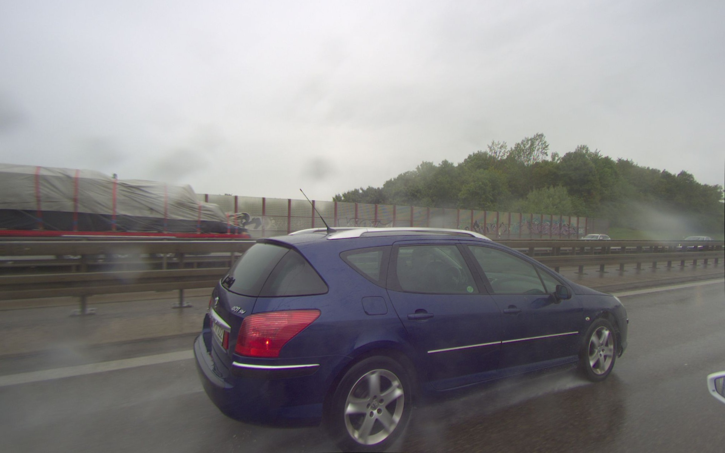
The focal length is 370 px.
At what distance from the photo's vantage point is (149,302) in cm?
1314

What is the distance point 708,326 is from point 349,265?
7225mm

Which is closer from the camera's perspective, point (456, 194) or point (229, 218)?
point (229, 218)

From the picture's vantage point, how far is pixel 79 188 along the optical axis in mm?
12067

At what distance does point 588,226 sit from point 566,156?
23407mm

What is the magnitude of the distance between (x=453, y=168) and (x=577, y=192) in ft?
75.1

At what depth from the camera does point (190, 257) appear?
6.75ft

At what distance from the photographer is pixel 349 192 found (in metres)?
78.3

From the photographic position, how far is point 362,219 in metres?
32.6

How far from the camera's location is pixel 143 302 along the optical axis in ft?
42.6

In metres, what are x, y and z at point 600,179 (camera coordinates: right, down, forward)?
(44.77, -9.12, 70.84)

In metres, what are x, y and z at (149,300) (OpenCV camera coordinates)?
(-7.57, 2.40, 13.05)

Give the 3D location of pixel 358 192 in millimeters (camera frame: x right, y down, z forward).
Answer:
(-1325, -6454, 68155)

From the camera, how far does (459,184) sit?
210 feet

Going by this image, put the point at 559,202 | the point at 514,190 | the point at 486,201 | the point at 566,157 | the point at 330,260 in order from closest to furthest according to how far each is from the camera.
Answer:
1. the point at 330,260
2. the point at 486,201
3. the point at 559,202
4. the point at 566,157
5. the point at 514,190

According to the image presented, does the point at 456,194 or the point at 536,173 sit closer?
the point at 456,194

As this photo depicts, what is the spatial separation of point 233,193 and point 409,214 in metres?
22.2

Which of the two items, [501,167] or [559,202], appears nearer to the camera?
[559,202]

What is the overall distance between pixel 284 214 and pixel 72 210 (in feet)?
56.6

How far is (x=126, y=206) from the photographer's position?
1272cm

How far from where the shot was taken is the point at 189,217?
14012 mm

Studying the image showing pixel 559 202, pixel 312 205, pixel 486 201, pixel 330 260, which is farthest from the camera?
pixel 559 202

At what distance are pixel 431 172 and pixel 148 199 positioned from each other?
58.9 m
